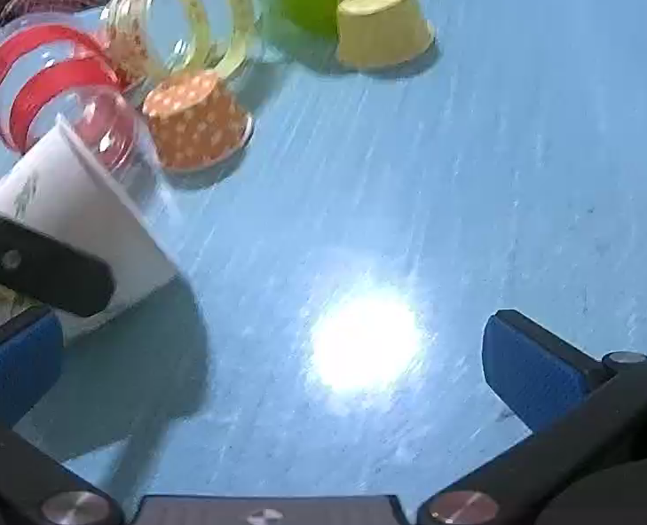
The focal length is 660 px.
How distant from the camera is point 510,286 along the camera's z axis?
18.9 cm

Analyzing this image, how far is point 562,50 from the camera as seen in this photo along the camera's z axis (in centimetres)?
26.4

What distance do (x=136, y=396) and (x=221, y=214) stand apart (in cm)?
8.2

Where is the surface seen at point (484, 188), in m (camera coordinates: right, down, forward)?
(0.055, -0.024, 0.221)

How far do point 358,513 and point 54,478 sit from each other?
0.03 metres

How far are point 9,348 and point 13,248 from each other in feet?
0.16

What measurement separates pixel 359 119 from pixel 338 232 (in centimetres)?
6.6

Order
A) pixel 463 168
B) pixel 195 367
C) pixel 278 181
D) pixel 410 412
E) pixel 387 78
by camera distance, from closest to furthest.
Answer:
1. pixel 410 412
2. pixel 195 367
3. pixel 463 168
4. pixel 278 181
5. pixel 387 78

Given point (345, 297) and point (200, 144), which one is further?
point (200, 144)

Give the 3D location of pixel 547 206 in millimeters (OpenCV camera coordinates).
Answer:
(73, -17, 207)

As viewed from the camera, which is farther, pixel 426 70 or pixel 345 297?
pixel 426 70

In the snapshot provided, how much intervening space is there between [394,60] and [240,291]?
13.7 centimetres

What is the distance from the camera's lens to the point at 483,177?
8.84 inches

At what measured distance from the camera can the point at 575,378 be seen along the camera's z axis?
0.10 metres

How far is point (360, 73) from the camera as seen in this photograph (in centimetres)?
29.6

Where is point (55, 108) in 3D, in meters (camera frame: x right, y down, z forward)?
(-0.110, -0.062, 0.252)

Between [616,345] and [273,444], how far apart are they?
9.5cm

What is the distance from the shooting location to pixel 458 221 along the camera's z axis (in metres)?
0.21

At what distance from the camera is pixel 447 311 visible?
0.626ft

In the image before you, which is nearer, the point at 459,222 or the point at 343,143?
the point at 459,222

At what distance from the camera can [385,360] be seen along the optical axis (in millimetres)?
185

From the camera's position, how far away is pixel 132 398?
0.653 ft

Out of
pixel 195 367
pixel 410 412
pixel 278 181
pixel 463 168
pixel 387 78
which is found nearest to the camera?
pixel 410 412
